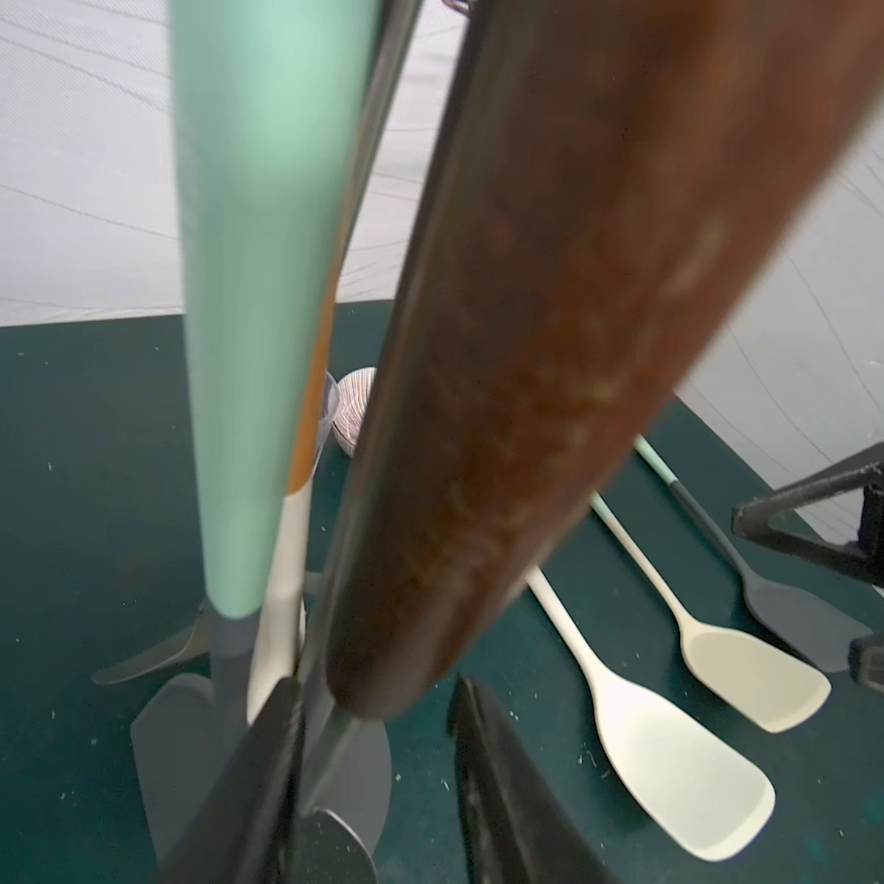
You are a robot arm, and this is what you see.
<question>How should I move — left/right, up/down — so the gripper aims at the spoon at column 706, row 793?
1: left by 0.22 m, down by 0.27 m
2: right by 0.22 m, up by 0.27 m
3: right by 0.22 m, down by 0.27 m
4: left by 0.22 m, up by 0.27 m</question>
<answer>3</answer>
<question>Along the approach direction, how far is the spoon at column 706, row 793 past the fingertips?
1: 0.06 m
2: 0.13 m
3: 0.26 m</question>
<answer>2</answer>
